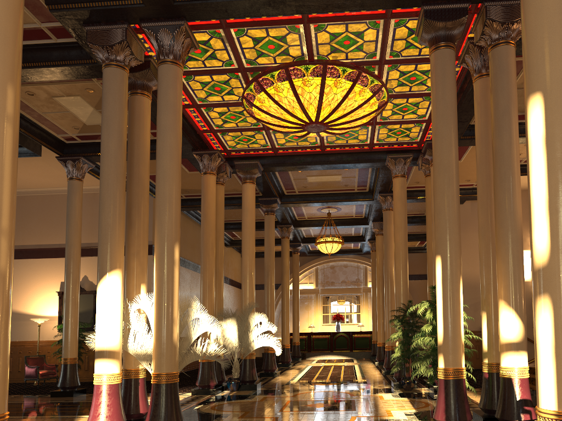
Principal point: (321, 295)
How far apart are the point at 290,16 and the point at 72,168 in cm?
741

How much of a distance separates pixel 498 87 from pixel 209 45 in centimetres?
466

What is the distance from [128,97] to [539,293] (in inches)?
289

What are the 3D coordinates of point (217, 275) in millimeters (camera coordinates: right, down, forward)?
(-2629, -516, 12321)

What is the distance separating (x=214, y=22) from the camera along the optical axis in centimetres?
727

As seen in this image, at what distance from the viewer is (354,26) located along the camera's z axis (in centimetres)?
744

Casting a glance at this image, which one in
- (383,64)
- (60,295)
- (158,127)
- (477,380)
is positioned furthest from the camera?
(60,295)

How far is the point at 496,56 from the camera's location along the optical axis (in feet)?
21.7

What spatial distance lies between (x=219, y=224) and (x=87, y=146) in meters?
3.71

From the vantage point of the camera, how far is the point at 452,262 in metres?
6.40

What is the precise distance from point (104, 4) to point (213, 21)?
154cm

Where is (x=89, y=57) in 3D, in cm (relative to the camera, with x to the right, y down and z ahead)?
(-380, -390, 781)

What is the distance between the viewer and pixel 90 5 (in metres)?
6.49

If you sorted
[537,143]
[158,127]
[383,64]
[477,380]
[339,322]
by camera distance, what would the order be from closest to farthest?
1. [537,143]
2. [158,127]
3. [383,64]
4. [477,380]
5. [339,322]

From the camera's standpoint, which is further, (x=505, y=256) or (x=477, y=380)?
(x=477, y=380)

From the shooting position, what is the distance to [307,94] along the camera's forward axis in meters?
8.77

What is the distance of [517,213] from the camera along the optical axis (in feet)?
21.0

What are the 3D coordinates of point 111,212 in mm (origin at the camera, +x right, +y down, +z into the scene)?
(-2947, -1169, 6758)

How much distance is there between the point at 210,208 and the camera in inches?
458

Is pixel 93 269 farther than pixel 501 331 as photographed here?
Yes

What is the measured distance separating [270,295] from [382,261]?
19.4 feet

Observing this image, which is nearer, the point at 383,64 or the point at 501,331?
the point at 501,331

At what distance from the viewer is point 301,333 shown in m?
25.4
